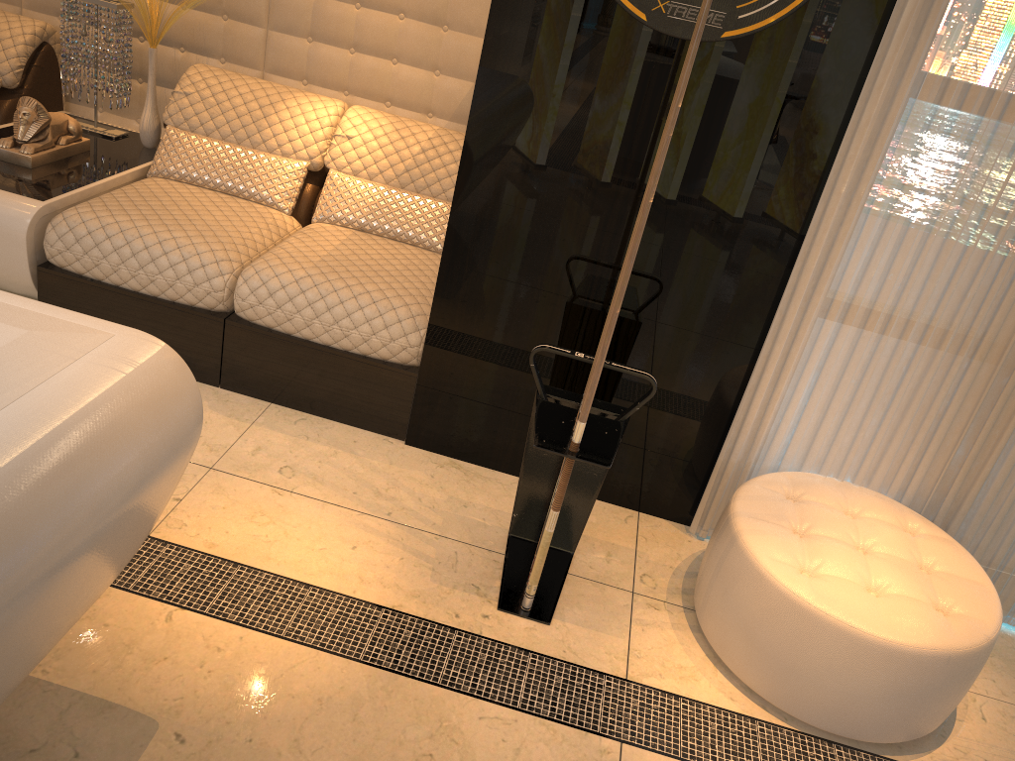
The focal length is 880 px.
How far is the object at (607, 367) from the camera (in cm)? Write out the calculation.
Endpoints: (529, 359), (656, 393)
Actual size: about 34.1 cm
Size in pixels = sqrt((656 - 529)^2 + (393 - 359)^2) = 131 px
Depth = focal length * actual size / size in pixels = 880 * 34.1 / 131 = 229.1 cm
